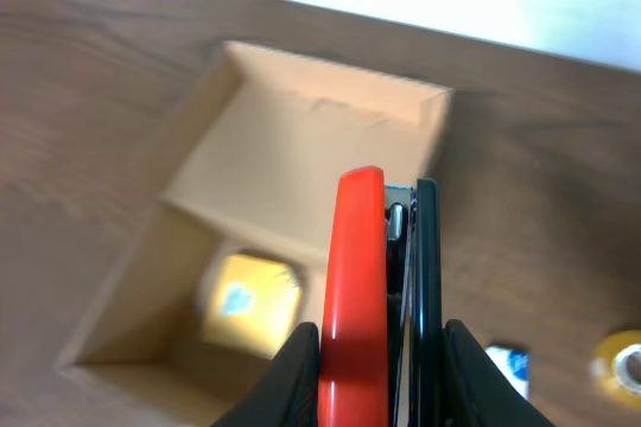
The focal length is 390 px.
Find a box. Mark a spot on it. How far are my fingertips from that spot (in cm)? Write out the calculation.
Where the fingertips would meet: pixel (375, 353), depth: about 9.5 cm
Box: pixel (289, 119), depth: about 32.3 cm
Forward = object depth - fingertip depth = 32.3 - 9.5 = 22.8 cm
Right of the fingertips: about -7.3 cm
Down from the fingertips: about -11.2 cm
Straight-line distance = sqrt(forward^2 + right^2 + down^2) = sqrt(22.8^2 + (-7.3)^2 + (-11.2)^2) = 26.4 cm
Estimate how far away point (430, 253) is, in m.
0.09
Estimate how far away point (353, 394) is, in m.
0.07
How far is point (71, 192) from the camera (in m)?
0.44
